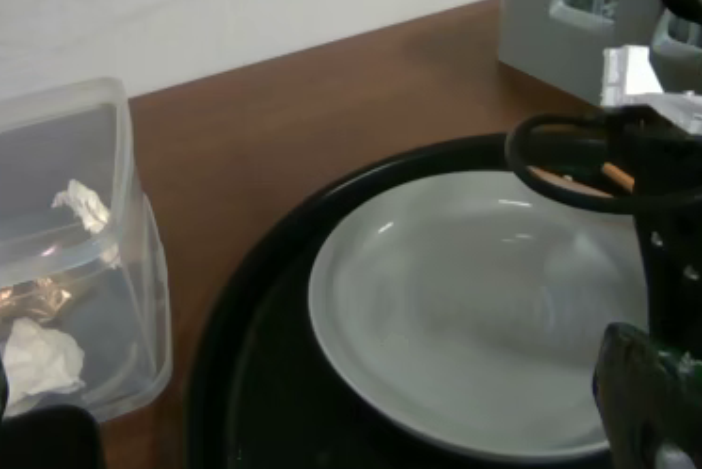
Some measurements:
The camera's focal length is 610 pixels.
the white tissue @ (42, 353) forward offset from the gripper tips along the tool axis ... 14.5 cm
end effector lateral offset to the white tissue @ (42, 353) ... Left: 12.4 cm
tool tip to the white plate @ (477, 281) along axis ... 19.8 cm
the white plate @ (477, 281) L/R of the gripper ... Right
